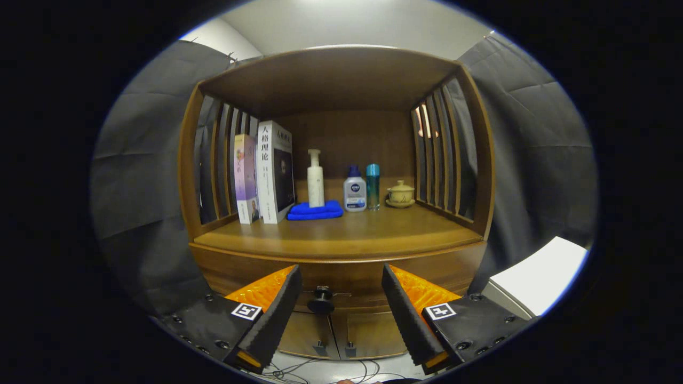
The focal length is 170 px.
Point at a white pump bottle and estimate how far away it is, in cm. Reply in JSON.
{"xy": [316, 191], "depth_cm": 45.0}
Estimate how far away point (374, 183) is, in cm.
46.1
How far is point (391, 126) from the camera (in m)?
0.523
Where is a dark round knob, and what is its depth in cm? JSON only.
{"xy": [321, 305], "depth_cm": 19.1}
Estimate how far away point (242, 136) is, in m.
0.324
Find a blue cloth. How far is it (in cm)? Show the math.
Position in the image: (302, 212)
Opposite edges: (290, 212), (341, 208)
Size in the image = √((341 − 290)² + (212 − 208)²) = 51 px
True size ≈ 12.2 cm
Distance = focal length × true size ÷ size in the image = 170 × 12.2 ÷ 51 = 40.7 cm
